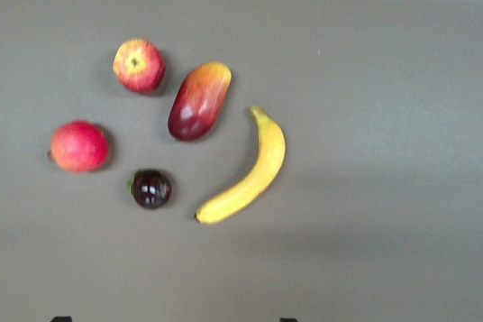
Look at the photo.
grip width for the apple seen at <139, 65>	67 millimetres.
the apple seen at <139, 65> distance from viewpoint	464 millimetres.
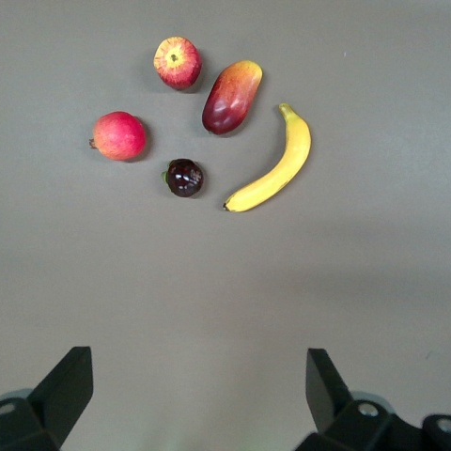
the apple seen at <178, 61> distance from viewpoint	528 millimetres.
